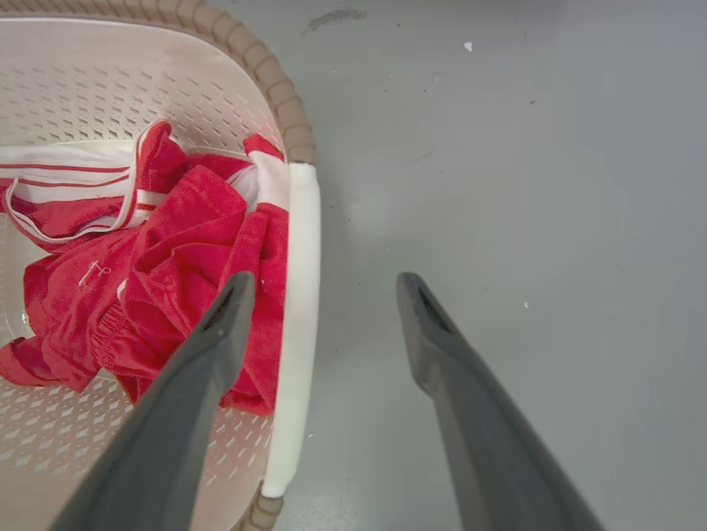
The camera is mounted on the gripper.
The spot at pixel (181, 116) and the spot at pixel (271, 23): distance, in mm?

roughly 113 millimetres

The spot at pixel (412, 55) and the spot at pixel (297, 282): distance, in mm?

roughly 220 millimetres

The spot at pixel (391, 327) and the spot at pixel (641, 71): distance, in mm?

roughly 260 millimetres

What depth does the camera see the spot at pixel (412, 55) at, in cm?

It's roughly 27.1 centimetres from the lens.

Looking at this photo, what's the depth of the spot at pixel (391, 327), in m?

0.288 metres, roughly.

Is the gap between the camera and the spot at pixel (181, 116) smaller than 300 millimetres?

yep

